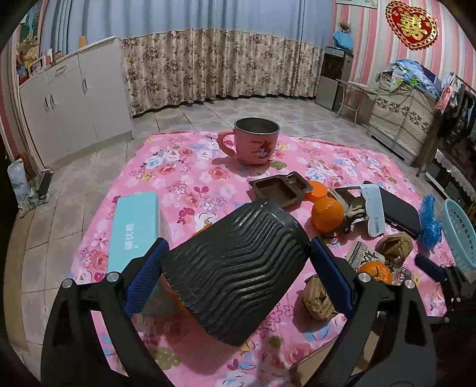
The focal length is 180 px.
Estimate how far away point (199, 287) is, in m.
0.077
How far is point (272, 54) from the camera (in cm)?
196.6
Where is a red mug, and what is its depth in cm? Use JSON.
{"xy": [255, 135], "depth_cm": 27.8}
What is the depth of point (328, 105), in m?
2.387
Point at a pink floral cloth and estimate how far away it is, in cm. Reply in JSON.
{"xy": [199, 184], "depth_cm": 28.8}
